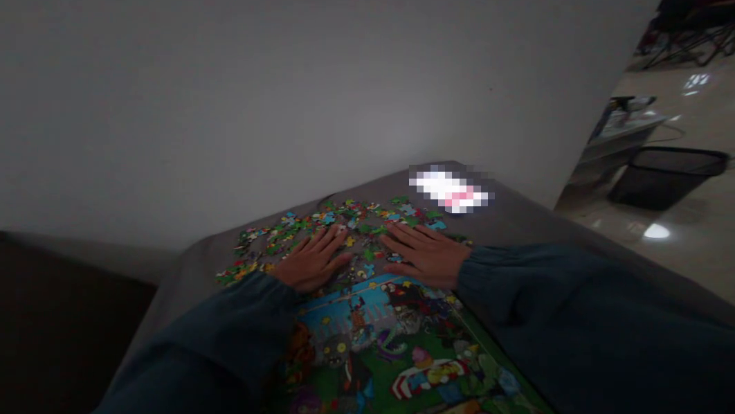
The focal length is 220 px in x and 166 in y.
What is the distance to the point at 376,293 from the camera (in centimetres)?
32.1

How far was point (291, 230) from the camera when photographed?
18.37 inches

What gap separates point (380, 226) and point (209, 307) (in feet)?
0.914

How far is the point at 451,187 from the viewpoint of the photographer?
43.5cm

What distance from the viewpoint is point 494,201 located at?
0.392 m

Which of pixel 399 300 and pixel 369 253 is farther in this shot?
pixel 369 253

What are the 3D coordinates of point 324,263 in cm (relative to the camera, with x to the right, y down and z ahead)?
(-6.9, 11.9, 35.7)

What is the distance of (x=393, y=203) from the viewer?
18.10 inches

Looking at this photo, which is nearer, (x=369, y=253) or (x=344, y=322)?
(x=344, y=322)

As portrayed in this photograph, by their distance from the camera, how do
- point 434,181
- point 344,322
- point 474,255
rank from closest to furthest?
point 474,255 < point 344,322 < point 434,181

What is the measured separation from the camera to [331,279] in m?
0.352

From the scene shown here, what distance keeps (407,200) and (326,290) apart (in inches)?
10.23

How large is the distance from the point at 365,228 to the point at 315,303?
0.582ft

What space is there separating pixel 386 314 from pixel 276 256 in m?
0.237

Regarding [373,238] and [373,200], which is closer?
[373,238]

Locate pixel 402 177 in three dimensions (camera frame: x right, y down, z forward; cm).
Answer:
(8.1, -9.2, 51.4)

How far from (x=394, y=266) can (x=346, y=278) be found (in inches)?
3.26

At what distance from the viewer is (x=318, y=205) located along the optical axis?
50.9 cm

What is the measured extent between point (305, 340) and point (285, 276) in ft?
0.342

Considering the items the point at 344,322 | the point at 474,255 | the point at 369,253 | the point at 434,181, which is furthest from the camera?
the point at 434,181

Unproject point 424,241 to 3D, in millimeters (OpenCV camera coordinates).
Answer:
(85, 68, 346)

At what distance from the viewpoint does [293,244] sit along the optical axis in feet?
1.420

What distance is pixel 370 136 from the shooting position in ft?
1.906
